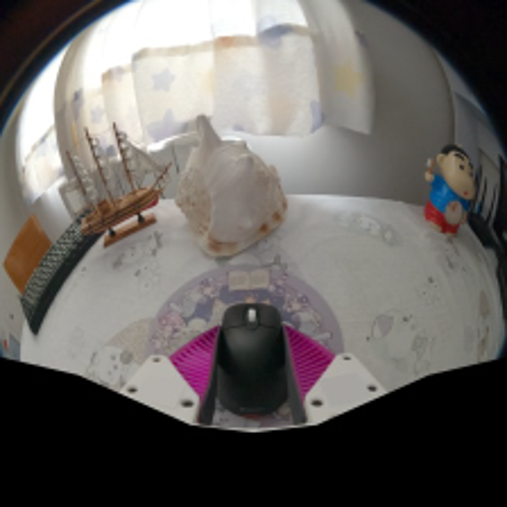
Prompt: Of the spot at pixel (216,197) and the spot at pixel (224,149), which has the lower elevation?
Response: the spot at pixel (216,197)

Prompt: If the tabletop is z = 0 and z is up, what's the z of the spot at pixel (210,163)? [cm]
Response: roughly 12.1 centimetres

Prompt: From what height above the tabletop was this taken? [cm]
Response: roughly 21.1 centimetres

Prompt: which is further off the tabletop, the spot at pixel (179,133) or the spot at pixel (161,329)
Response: the spot at pixel (179,133)

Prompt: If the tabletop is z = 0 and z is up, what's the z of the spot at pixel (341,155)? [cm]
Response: roughly 3.4 centimetres

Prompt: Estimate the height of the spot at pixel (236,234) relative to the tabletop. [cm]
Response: roughly 3.0 centimetres

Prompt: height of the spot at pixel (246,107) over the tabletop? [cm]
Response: roughly 17.9 centimetres

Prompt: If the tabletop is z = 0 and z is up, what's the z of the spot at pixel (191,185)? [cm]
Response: roughly 8.9 centimetres

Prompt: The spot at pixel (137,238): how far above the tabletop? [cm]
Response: roughly 0.0 centimetres

